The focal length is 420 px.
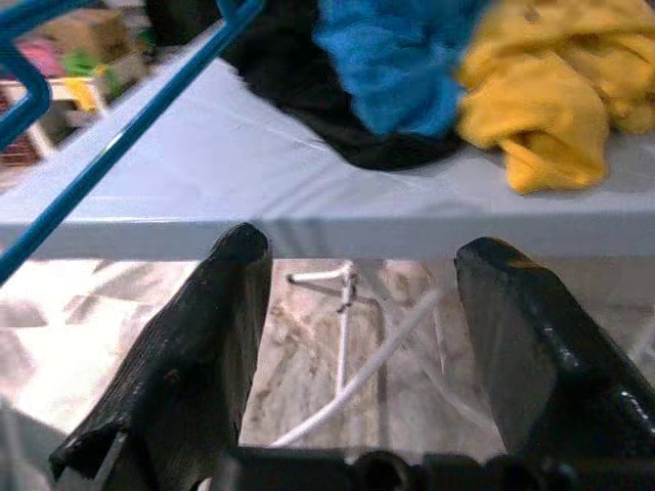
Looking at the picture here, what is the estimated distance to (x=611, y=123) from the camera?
0.345 meters

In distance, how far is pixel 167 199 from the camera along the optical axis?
339 mm

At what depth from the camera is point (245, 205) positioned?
0.323m

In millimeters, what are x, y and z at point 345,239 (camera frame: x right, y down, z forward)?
(13, -1, 309)

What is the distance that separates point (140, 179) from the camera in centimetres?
37.0

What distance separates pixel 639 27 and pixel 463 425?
0.832 meters

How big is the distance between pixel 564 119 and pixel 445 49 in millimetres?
136

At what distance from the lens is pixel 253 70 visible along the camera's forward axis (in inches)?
18.41

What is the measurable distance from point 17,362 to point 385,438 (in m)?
1.033

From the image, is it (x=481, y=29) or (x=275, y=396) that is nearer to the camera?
(x=481, y=29)

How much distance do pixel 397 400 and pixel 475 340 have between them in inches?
38.03

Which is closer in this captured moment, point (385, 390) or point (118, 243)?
point (118, 243)

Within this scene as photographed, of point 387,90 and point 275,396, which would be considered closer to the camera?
point 387,90

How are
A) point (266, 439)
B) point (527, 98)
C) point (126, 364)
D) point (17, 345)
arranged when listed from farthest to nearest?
1. point (17, 345)
2. point (266, 439)
3. point (527, 98)
4. point (126, 364)

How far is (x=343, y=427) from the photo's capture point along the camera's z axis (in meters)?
0.942

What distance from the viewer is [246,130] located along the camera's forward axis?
16.94 inches

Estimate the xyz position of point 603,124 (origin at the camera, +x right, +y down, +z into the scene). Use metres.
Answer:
(0.188, -0.080, 0.283)

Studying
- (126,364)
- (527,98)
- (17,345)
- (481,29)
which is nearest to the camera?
(126,364)

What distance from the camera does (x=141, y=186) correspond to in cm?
36.0

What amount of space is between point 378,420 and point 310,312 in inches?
14.85

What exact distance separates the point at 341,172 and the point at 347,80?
0.083m

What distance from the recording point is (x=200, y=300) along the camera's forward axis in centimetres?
6.7

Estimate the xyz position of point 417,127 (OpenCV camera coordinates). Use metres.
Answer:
(0.076, -0.097, 0.355)
